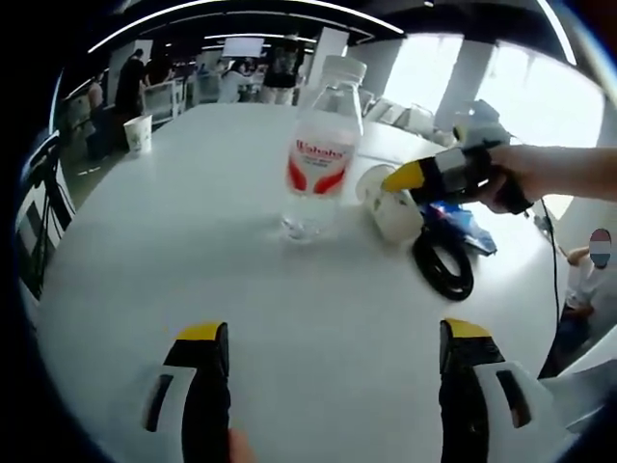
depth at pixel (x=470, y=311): 0.20 metres.
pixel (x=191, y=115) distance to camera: 0.52 metres.
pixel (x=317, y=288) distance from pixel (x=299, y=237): 0.06 metres.
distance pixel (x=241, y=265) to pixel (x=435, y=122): 3.29 metres.
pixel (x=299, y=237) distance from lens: 0.21 metres.
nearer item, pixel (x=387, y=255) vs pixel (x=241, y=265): Pixel (x=241, y=265).
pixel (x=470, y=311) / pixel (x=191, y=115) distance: 0.92 metres.
